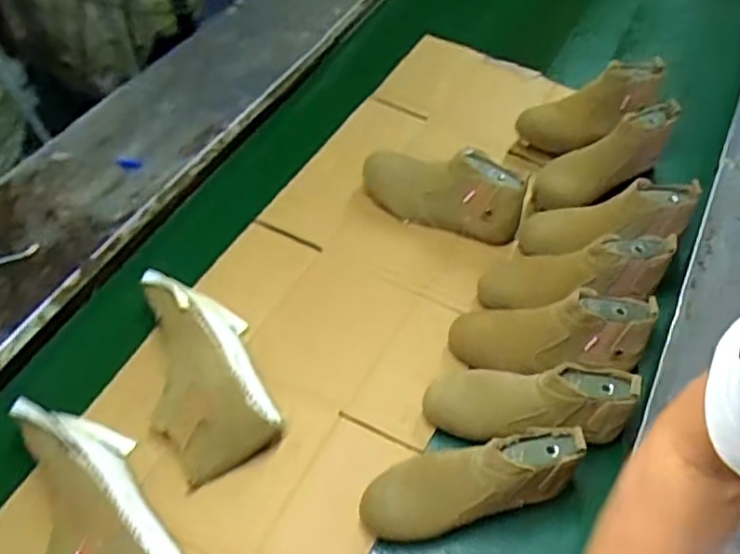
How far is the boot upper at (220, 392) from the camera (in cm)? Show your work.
Opposite edges: (150, 269), (230, 471)
True size: about 27.6 cm
Apparent size = sqrt((230 - 150)^2 + (471 - 269)^2) = 217 px
Focal length: about 640 px
Depth = focal length * true size / apparent size = 640 * 27.6 / 217 = 81.4 cm
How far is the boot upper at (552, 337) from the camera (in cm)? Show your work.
Opposite edges: (447, 335), (652, 330)
True size: about 28.3 cm
Apparent size = sqrt((652 - 447)^2 + (335 - 330)^2) = 205 px
Depth = focal length * true size / apparent size = 640 * 28.3 / 205 = 88.4 cm
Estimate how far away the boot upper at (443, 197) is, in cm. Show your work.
Opposite edges: (363, 166), (522, 211)
True size: about 26.2 cm
Apparent size = sqrt((522 - 363)^2 + (211 - 166)^2) = 165 px
Depth = focal length * true size / apparent size = 640 * 26.2 / 165 = 101.6 cm
